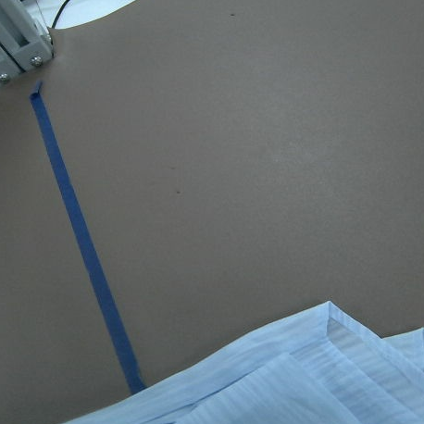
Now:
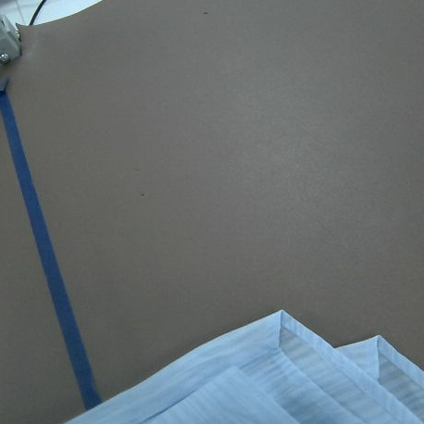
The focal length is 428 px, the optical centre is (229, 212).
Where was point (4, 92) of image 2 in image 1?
[38, 94]
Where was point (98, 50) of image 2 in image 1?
[128, 52]
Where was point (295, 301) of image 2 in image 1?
[335, 293]
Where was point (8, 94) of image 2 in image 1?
[42, 97]
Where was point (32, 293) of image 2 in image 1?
[76, 288]
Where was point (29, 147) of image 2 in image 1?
[65, 148]
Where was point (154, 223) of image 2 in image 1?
[191, 219]
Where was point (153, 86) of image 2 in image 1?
[184, 87]
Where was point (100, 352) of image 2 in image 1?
[145, 344]
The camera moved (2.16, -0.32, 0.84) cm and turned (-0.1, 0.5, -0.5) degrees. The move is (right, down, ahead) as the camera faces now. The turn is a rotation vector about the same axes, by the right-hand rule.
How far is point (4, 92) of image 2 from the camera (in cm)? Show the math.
In image 1: (38, 94)
Lens distortion: small
With the camera's turn undone = (38, 94) rotated by (0.1, -0.5, 0.5) degrees = (34, 91)
Disparity in x = 34 - 4 = 30 px
Pixels from centre = 34 - 229 = -195 px
Depth = (focal length * move right - pixels from centre * move ahead) / disparity = (428 * 2.16 - (-195) * 0.84) / 30 = (924.48 - (-163.8)) / 30 = 1088.28 / 30 = 36.3 cm
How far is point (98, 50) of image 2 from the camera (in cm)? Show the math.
In image 1: (128, 52)
Lens distortion: small
With the camera's turn undone = (128, 52) rotated by (0.1, -0.5, 0.5) degrees = (125, 50)
Disparity in x = 125 - 98 = 27 px
Pixels from centre = 125 - 229 = -104 px
Depth = (focal length * move right - pixels from centre * move ahead) / disparity = (428 * 2.16 - (-104) * 0.84) / 27 = (924.48 - (-87.36)) / 27 = 1011.84 / 27 = 37.5 cm
